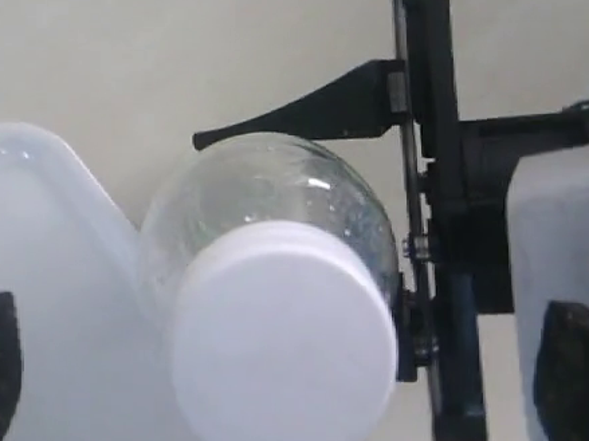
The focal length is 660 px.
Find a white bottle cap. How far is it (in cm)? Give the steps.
Location: (285, 339)
Edges: (173, 345), (396, 345)
Apparent size = 396 − 173 = 223 px
Actual size ≈ 3.6 cm
Distance = focal length × actual size ÷ apparent size = 660 × 3.6 ÷ 223 = 10.7 cm
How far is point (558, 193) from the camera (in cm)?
13.5
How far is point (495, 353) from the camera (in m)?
0.38
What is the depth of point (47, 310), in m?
0.30
